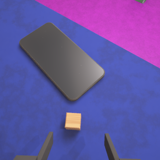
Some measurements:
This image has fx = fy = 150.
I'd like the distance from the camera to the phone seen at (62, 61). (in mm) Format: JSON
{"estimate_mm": 251}
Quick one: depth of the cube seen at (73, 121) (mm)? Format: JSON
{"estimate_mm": 198}
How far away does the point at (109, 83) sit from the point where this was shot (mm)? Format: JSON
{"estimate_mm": 240}
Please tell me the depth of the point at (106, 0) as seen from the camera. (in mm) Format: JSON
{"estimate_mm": 1579}
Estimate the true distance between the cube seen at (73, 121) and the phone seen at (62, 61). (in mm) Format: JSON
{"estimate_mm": 103}
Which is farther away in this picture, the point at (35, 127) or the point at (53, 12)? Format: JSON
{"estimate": "point at (53, 12)"}
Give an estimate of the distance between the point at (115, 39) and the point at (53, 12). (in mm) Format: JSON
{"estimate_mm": 1140}
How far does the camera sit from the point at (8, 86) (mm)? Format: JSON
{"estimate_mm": 244}
